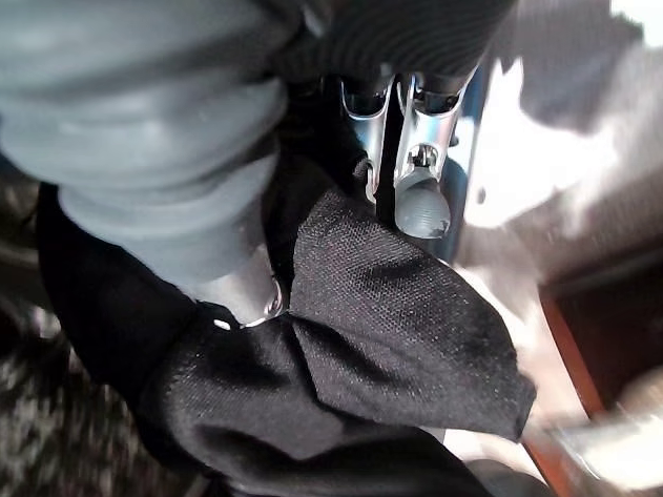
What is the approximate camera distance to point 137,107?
0.047m

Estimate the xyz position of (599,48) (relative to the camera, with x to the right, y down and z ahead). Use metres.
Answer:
(0.267, -0.199, 0.352)

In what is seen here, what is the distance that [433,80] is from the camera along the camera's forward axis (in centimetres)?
9.4

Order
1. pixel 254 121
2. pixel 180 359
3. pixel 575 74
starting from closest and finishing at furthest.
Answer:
pixel 254 121 → pixel 180 359 → pixel 575 74

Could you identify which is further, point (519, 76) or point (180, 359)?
point (519, 76)

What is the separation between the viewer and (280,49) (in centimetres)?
5.7

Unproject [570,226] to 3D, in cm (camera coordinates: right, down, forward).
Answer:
(30.4, -2.7, 44.4)

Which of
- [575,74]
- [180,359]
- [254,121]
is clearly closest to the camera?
[254,121]

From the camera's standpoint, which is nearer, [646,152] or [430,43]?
[430,43]

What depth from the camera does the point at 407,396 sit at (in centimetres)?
8.1

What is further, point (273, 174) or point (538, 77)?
point (538, 77)

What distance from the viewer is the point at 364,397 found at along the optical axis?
85 mm

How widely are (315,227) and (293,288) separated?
18 millimetres

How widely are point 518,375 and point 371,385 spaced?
0.116ft

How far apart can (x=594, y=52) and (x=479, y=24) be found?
1.323 ft

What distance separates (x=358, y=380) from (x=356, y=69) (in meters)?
0.071

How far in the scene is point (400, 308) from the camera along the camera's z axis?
2.98 inches

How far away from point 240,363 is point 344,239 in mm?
44

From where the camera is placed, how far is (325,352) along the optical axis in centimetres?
8.5

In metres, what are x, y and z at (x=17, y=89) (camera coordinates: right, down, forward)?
(-0.042, -0.021, 0.044)

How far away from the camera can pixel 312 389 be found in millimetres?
91

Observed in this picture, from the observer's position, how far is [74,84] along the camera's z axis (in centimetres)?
4.3

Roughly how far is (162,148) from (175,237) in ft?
0.069
